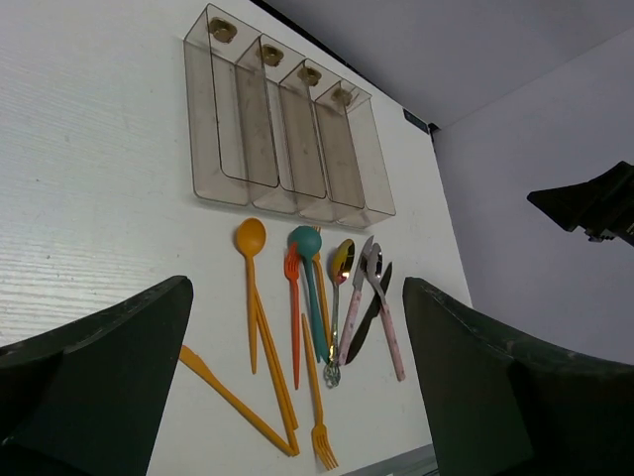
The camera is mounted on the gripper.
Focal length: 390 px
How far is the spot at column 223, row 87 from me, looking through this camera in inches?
20.6
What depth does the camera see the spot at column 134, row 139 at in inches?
16.1
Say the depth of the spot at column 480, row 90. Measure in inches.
35.8
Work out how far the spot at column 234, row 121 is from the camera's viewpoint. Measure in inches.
20.4
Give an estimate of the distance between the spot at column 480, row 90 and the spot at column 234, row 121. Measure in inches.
26.3
